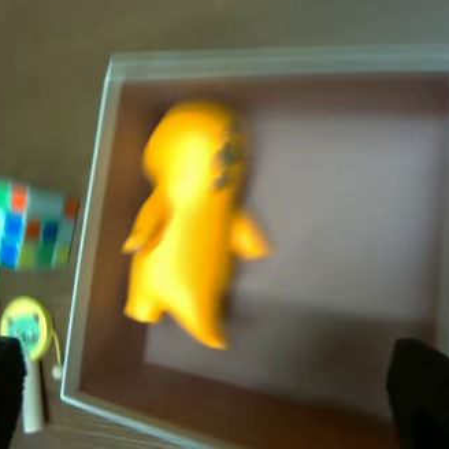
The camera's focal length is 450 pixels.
The distance between the lens and the orange toy is 26 centimeters.
